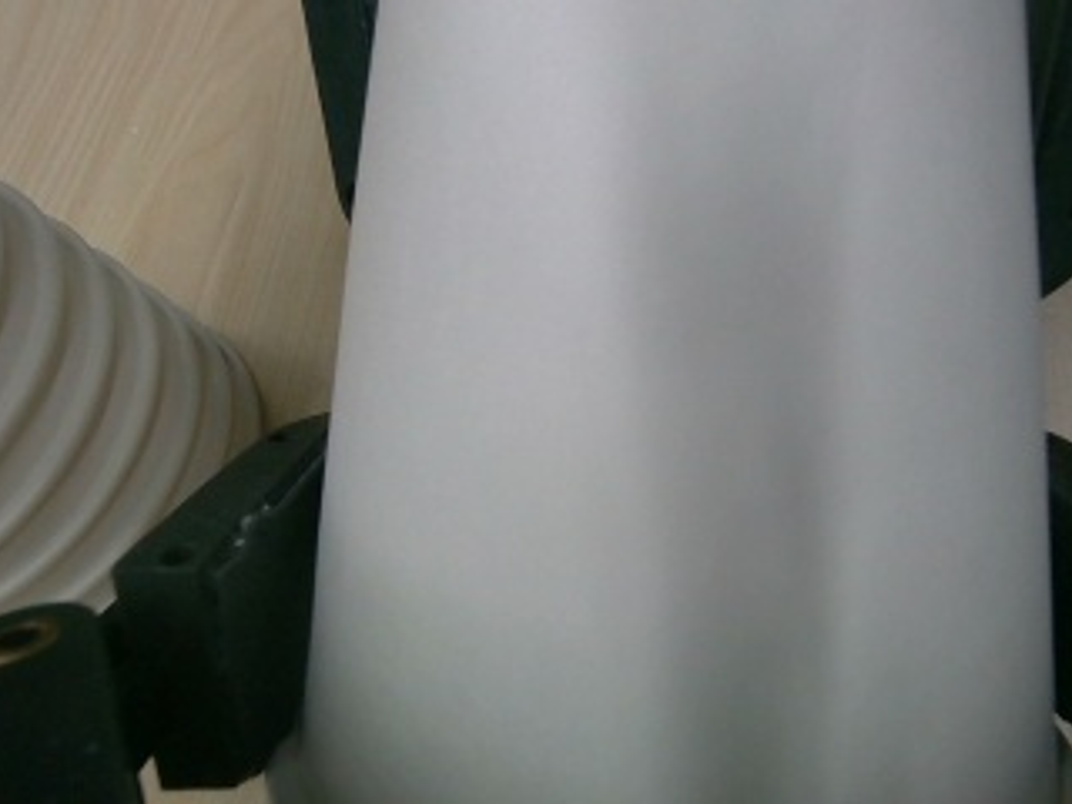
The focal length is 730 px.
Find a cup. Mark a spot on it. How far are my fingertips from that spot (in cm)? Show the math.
Where the fingertips would meet: pixel (641, 450), depth ≈ 11.4 cm
Cup: pixel (681, 403), depth ≈ 5.4 cm
Ahead = object depth - fingertip depth = 5.4 - 11.4 = -6.0 cm
Right of the fingertips ≈ -0.2 cm
Down from the fingertips ≈ -0.7 cm
Total distance = √(ahead² + right² + down²) = √((-6.0)² + (-0.2)² + (-0.7)²) = 6.0 cm
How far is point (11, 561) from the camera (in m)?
0.13
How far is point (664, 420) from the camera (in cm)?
5.4
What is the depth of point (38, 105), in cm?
25.2
